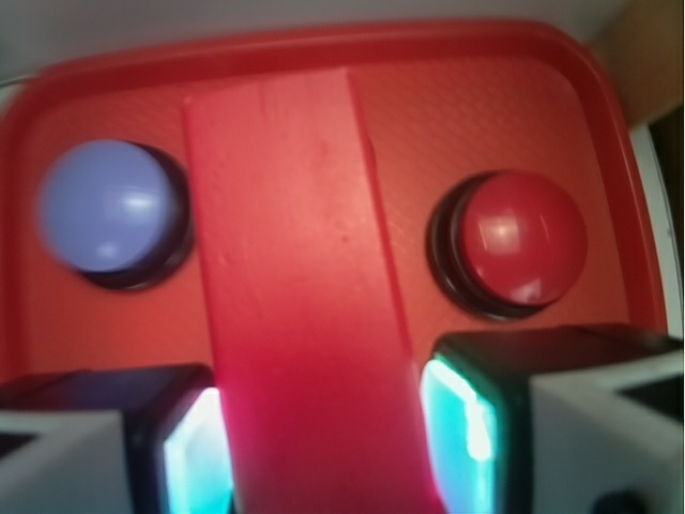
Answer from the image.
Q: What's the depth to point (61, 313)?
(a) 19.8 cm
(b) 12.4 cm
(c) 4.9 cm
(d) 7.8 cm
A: a
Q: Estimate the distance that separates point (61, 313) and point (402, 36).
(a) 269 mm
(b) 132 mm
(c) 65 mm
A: a
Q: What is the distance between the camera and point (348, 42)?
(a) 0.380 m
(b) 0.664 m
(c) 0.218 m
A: c
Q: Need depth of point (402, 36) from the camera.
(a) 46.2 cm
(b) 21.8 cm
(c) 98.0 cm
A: b
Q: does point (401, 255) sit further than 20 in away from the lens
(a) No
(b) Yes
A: a
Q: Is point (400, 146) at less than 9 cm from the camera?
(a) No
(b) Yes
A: a
